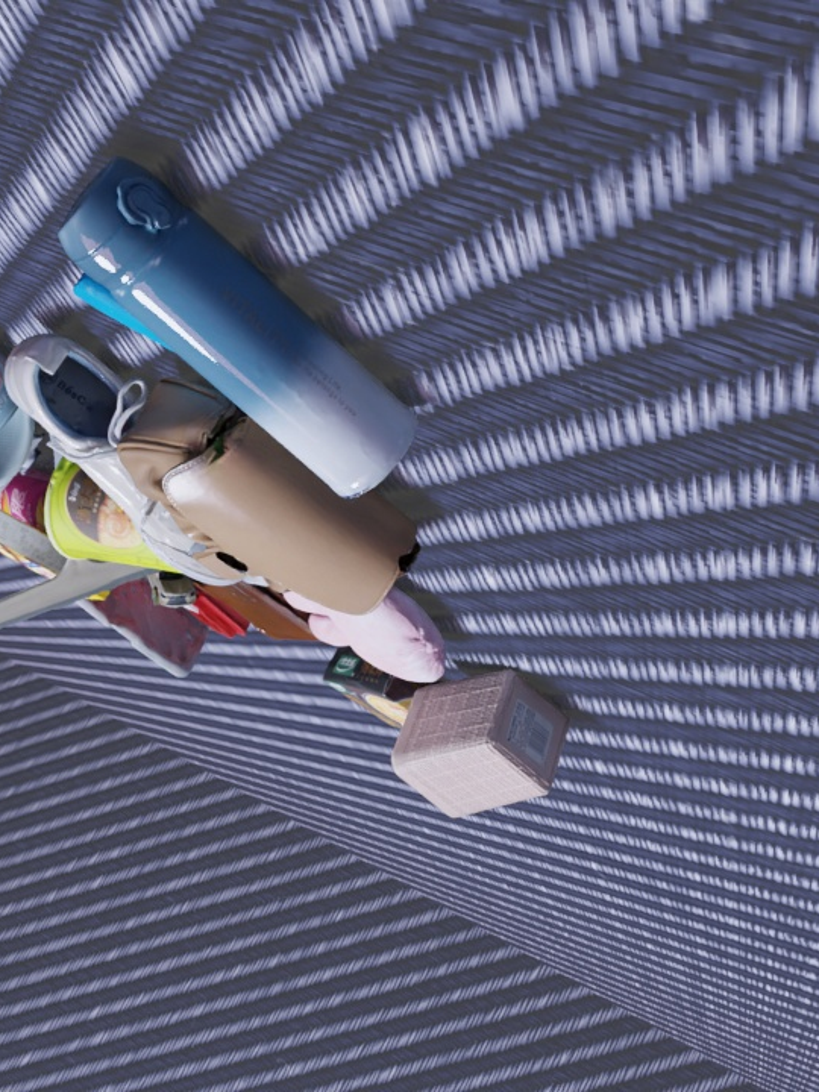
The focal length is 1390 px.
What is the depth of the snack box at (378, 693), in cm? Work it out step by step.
Edges: (326, 666), (410, 707)
Real span ≈ 8.8 cm
Span in pixels = √((410 - 326)² + (707 - 666)²) = 93 px
Depth = focal length · real span / span in pixels = 1390 · 8.8 / 93 = 131.5 cm
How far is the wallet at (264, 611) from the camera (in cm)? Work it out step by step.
Edges: (198, 584), (315, 640)
Real span ≈ 12.5 cm
Span in pixels = √((315 - 198)² + (640 - 584)²) = 130 px
Depth = focal length · real span / span in pixels = 1390 · 12.5 / 130 = 133.7 cm
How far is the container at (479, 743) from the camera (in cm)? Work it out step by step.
Edges: (395, 743), (564, 743)
Real span ≈ 13.9 cm
Span in pixels = 564 - 395 = 169 px
Depth = focal length · real span / span in pixels = 1390 · 13.9 / 169 = 114.3 cm
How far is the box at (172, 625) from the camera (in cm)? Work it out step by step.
Edges: (80, 603), (247, 629)
Real span ≈ 17.7 cm
Span in pixels = √((247 - 80)² + (629 - 603)²) = 169 px
Depth = focal length · real span / span in pixels = 1390 · 17.7 / 169 = 145.6 cm
